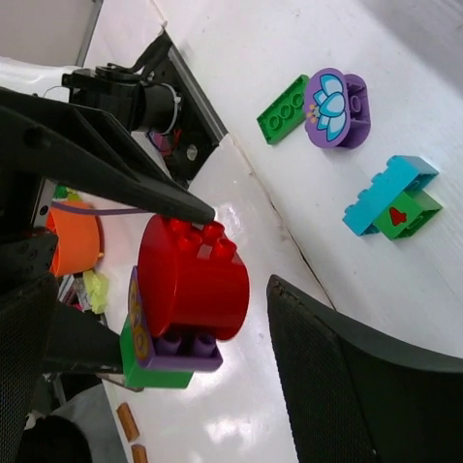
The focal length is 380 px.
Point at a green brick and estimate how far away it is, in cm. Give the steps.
Position in the image: (415, 203)
Endpoints: (386, 236), (427, 195)
Span in the image = √((427 - 386)² + (236 - 195)²) = 58 px
Real span ≈ 4.1 cm
Distance = focal length · real span / span in the image = 380 · 4.1 / 58 = 26.9 cm
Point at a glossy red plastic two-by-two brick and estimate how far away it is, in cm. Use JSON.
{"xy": [193, 276], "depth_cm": 14.5}
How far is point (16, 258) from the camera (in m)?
0.195
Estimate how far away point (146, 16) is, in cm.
55.2
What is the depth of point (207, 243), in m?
0.161
